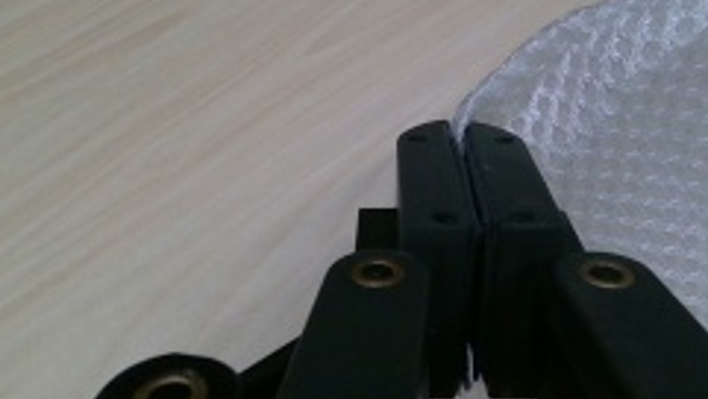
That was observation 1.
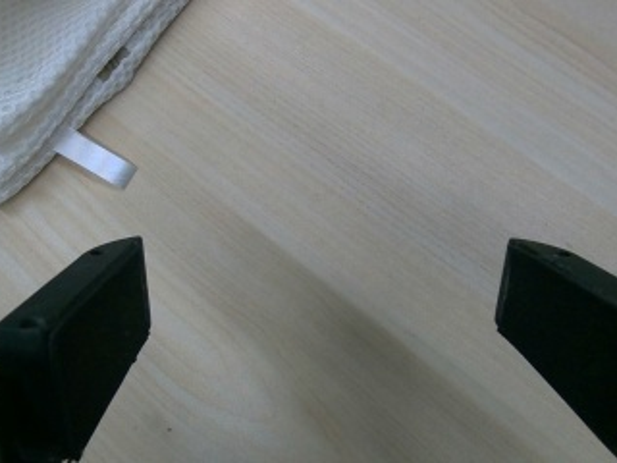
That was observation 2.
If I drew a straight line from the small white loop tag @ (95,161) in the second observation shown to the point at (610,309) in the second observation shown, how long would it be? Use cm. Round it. 17 cm
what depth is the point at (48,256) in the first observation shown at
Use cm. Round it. 27 cm
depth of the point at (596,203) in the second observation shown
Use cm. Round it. 15 cm
